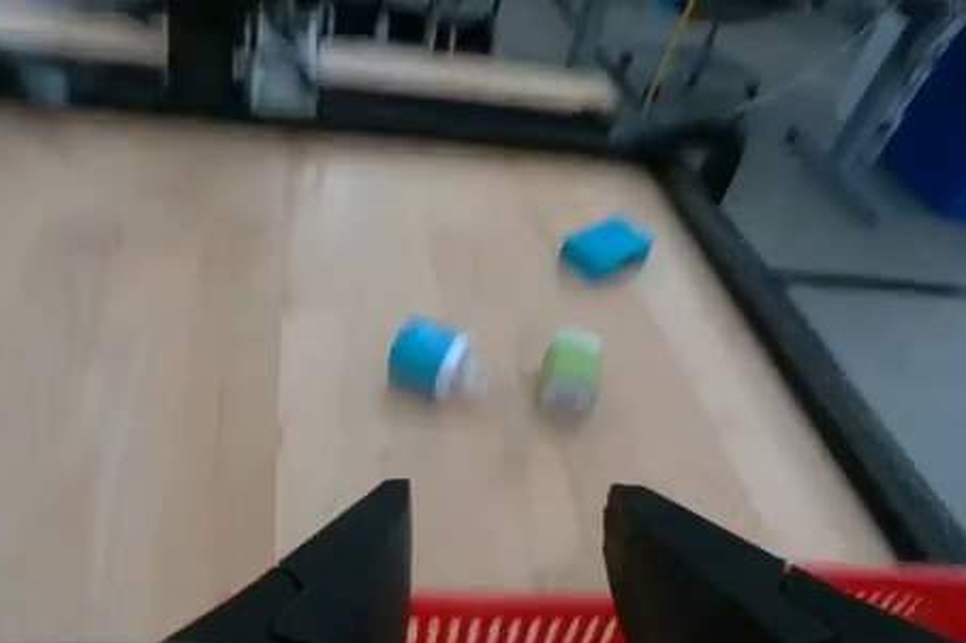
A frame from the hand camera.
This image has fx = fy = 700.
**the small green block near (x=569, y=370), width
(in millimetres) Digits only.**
29

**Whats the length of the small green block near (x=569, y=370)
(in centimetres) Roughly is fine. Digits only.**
4

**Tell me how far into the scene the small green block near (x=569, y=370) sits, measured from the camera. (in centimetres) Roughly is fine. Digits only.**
35

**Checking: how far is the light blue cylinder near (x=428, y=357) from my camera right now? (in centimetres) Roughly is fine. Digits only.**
34

